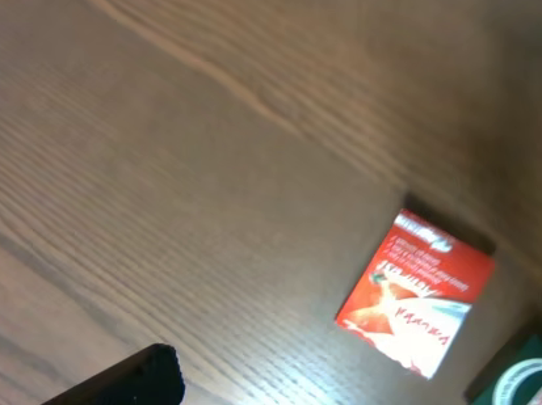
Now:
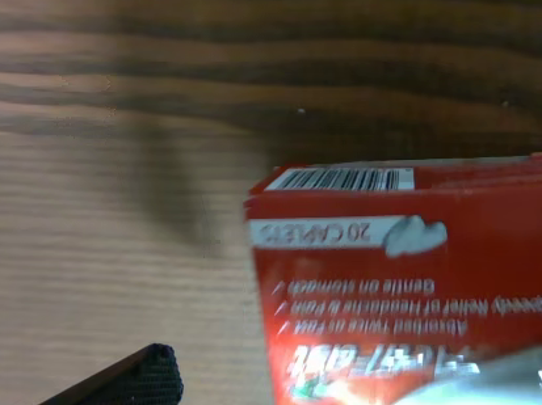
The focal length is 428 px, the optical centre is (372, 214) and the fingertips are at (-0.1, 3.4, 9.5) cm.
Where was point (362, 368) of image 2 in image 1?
[399, 280]
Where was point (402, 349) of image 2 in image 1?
[416, 279]
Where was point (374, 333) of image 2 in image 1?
[411, 269]
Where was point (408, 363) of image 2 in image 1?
[414, 286]
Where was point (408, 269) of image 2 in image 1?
[434, 254]
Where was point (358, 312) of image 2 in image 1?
[411, 259]
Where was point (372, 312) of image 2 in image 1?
[415, 261]
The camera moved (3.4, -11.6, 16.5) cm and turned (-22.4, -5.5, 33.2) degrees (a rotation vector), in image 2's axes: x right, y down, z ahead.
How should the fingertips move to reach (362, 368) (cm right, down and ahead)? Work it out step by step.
In image 1: (399, 280)
Lens distortion: small
With the camera's turn undone = (399, 280) rotated by (22.4, 5.5, -33.2) degrees = (424, 80)
Disparity in y = 80 - 368 = -288 px
Pixels from centre = 80 - 214 = -134 px
Depth = (focal length * move down - pixels from centre * move ahead) / disparity = (428 * (-11.6) - (-134) * 16.5) / (-288) = (-4964.8 - (-2211)) / (-288) = -2753.8 / (-288) = 9.6 cm
Right of the camera = (x - centre x) * depth / focal length = (362 - 372) * 9.6 / 428 = -0.2 cm
Down from the camera = (y - centre y) * depth / focal length = (368 - 214) * 9.6 / 428 = 3.5 cm
Offset = (right, down, depth) - fingertips = (-0.2, 3.5, 9.6) - (-0.1, 3.4, 9.5) = (-0.1, 0.1, 0.1) cm
Between the fingers? yes
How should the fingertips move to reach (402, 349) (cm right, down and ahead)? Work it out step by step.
In image 1: (416, 279)
Lens distortion: small
With the camera's turn undone = (416, 279) rotated by (22.4, 5.5, -33.2) degrees = (439, 69)
Disparity in y = 69 - 349 = -280 px
Pixels from centre = 69 - 214 = -145 px
Depth = (focal length * move down - pixels from centre * move ahead) / disparity = (428 * (-11.6) - (-145) * 16.5) / (-280) = (-4964.8 - (-2392.5)) / (-280) = -2572.3 / (-280) = 9.2 cm
Right of the camera = (x - centre x) * depth / focal length = (402 - 372) * 9.2 / 428 = 0.6 cm
Down from the camera = (y - centre y) * depth / focal length = (349 - 214) * 9.2 / 428 = 2.9 cm
Offset = (right, down, depth) - fingertips = (0.6, 2.9, 9.2) - (-0.1, 3.4, 9.5) = (0.7, -0.5, -0.3) cm
Between the fingers? yes
